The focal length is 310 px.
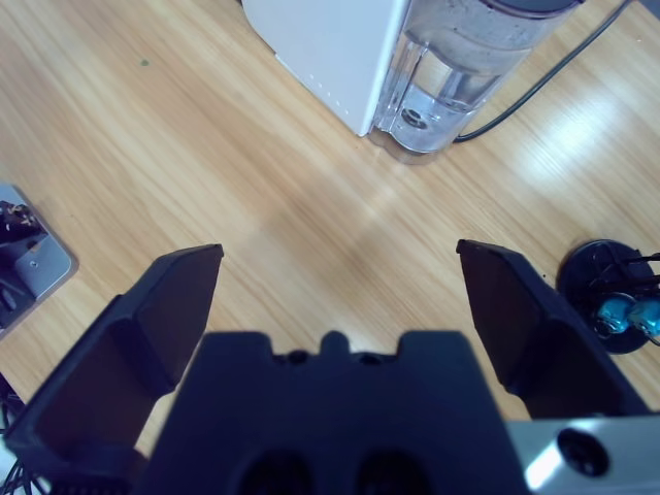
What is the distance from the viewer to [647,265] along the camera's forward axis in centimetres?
29.7

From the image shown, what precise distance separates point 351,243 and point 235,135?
6.04 inches

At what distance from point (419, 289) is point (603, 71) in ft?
1.12

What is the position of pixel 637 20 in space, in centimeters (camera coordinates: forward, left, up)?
(35.9, -38.1, 30.8)

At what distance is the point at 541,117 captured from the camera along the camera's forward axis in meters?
0.33

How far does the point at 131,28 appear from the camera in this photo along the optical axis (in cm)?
30.6

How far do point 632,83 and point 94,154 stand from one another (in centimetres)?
58.5

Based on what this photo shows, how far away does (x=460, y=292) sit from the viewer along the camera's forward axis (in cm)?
28.9

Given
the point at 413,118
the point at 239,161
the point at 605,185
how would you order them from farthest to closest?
1. the point at 605,185
2. the point at 239,161
3. the point at 413,118

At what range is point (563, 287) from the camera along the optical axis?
0.29m

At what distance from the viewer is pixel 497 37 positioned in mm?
157

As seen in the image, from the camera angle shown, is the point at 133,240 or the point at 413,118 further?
the point at 133,240

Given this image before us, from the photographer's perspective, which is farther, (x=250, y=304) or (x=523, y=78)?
(x=523, y=78)

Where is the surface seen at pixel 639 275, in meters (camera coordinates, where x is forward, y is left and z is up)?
(0.292, -0.295, -0.014)

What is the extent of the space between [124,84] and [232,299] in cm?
23.9

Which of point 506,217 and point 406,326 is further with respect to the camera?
point 506,217

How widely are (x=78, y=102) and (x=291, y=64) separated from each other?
0.21 metres

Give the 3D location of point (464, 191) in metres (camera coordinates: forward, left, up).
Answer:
(0.305, -0.126, 0.071)

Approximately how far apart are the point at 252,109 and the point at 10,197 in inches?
9.03

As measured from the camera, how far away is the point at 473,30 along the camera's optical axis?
0.16 m

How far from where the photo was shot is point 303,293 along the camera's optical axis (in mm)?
277

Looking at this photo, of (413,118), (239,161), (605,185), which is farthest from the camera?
(605,185)

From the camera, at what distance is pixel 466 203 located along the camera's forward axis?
0.995 ft
